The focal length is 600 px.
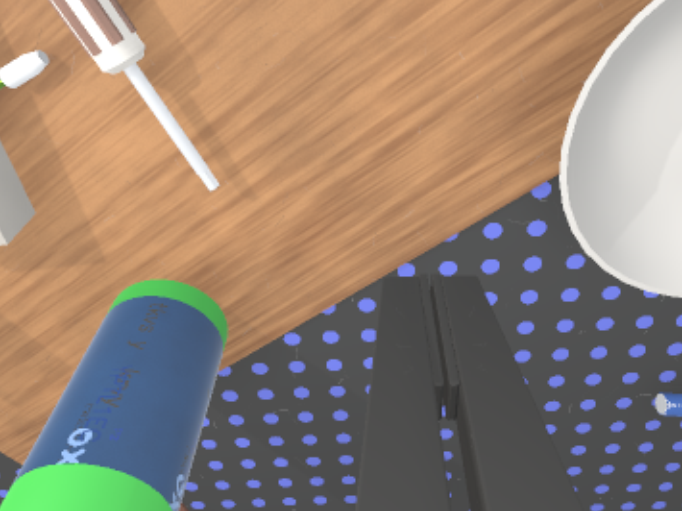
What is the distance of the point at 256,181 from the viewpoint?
0.30 meters

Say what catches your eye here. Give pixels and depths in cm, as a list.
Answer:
- bottle (98, 492): 23.4 cm
- screwdriver (97, 22): 24.0 cm
- plug (16, 73): 26.6 cm

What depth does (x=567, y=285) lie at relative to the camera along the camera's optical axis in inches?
13.22

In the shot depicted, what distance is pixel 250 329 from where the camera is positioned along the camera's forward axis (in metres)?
0.36

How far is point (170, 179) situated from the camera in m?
0.30

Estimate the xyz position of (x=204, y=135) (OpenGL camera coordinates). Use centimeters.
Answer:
(-6.5, 5.8, -28.9)

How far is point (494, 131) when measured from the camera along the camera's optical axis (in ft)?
0.93

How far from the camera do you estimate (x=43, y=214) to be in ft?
1.04

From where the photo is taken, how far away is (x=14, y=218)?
0.985 ft

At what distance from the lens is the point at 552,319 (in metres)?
0.35
